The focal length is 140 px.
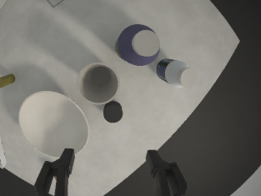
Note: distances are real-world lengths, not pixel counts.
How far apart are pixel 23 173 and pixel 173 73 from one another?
1.832 ft

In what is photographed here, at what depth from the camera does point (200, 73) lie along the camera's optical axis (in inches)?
12.16

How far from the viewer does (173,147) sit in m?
1.567

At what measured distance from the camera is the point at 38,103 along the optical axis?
0.869 ft

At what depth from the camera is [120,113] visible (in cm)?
28.5

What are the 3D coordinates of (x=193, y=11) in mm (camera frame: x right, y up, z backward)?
(151, 198, -260)

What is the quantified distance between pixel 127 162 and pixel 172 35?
0.341 m

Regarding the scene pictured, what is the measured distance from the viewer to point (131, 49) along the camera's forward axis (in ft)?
0.539

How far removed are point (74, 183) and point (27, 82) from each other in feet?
1.166

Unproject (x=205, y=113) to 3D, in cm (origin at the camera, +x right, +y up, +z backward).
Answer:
(88.3, -15.7, -147.7)

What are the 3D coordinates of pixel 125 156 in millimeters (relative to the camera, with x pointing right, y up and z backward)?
(-10, -158, -357)

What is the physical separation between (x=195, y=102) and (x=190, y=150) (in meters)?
1.585

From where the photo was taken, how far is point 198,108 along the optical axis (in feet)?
4.727

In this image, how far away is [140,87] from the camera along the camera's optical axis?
0.989 feet

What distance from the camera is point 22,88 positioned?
0.852ft

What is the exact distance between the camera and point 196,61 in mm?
299

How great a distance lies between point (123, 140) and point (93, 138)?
0.241 feet
